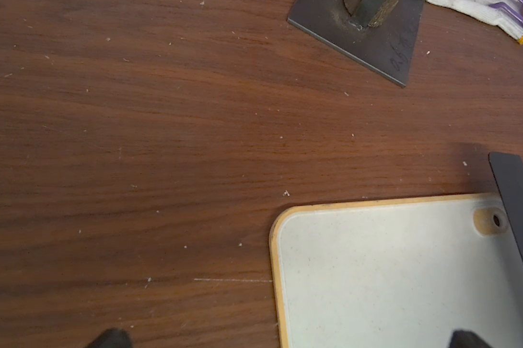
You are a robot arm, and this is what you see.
Operator: Compute the distance from the fingertips to the cream-white board at (391, 272).
Robot: 190mm.
